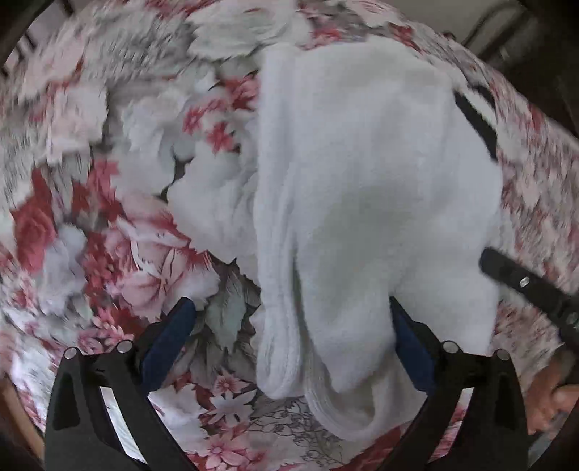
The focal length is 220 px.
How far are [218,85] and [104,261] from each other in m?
0.13

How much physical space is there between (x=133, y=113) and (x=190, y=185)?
0.07m

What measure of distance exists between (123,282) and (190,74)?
0.14m

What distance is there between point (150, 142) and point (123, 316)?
0.11m

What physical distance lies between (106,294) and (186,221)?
72 mm

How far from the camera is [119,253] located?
0.11 meters

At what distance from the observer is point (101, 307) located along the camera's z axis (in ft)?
0.33

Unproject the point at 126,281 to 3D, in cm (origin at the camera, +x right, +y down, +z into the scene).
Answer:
(-9.3, 2.5, 10.5)

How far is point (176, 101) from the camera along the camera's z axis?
0.11 metres

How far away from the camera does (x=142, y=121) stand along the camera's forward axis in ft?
0.35

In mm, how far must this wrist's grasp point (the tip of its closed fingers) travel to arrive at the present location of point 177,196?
87

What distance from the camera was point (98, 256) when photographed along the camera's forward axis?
10.1 centimetres

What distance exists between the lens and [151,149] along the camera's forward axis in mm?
111

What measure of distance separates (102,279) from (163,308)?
46mm

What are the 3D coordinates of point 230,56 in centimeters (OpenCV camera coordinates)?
(-3.8, -12.8, 11.4)

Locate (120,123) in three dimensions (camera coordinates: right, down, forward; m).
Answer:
(-0.110, -0.077, 0.104)

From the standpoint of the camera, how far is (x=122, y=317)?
0.339ft

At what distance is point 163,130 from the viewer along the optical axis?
0.11m

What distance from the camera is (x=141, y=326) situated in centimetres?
10.5

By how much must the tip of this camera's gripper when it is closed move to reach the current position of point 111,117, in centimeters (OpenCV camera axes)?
(-11.8, -11.8, -3.0)
